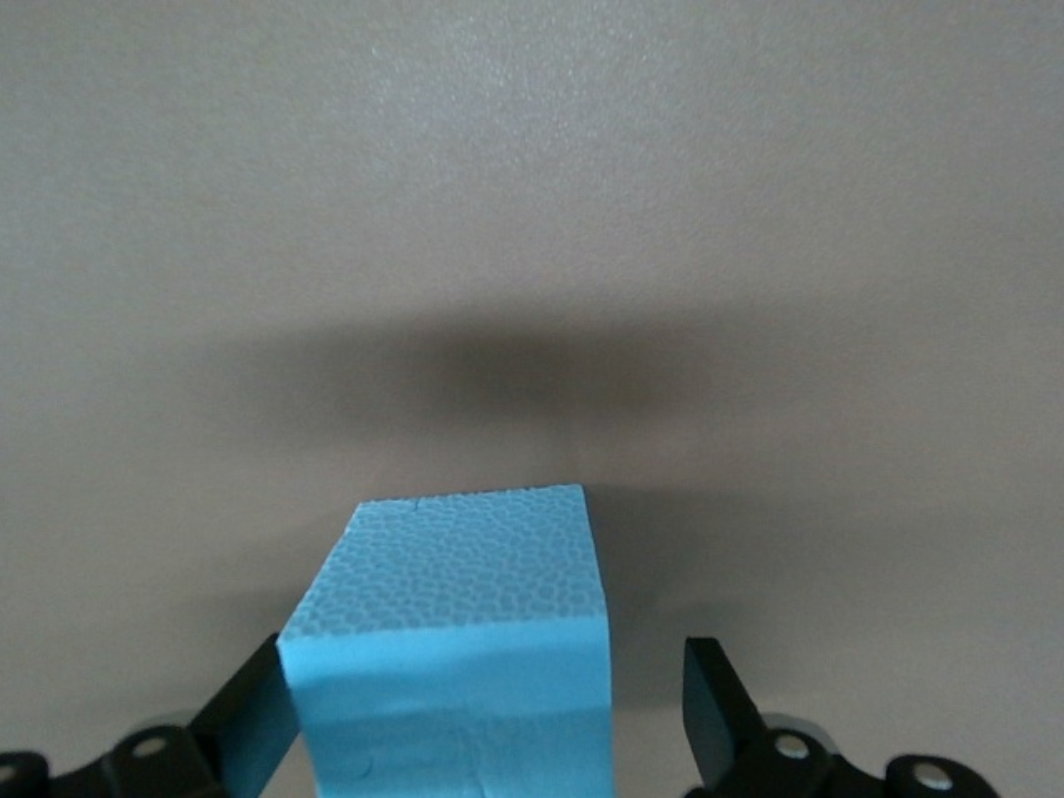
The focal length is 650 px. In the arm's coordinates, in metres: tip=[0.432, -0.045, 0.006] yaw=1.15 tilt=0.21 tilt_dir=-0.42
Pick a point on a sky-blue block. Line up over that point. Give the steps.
Sky-blue block: pixel (444, 644)
Spot straight below the gripper: (500, 609)
Gap right in the image ≈ -0.005 m
Gap up in the image ≈ 0.035 m, after correcting for the viewing angle (in raw pixels, the point is below the landing spot)
Image right, in the arm's axes = (cos(yaw), sin(yaw)) = (cos(1.15), sin(1.15)) = (0.408, 0.913)
Image up, in the arm's axes = (-sin(yaw), cos(yaw)) = (-0.913, 0.408)
Move = gap right * image right + gap up * image up = -0.005 * (0.408, 0.913) + 0.035 * (-0.913, 0.408) = (-0.034, 0.010) m
Goal = tip + move = (0.432, -0.045) + (-0.034, 0.010) = (0.398, -0.035) m
Length of the move = sqrt((-0.034)^2 + 0.010^2) = 0.035 m
Lined up to begin with (within 0.02 m)? 0.035 >= 0.02, so no
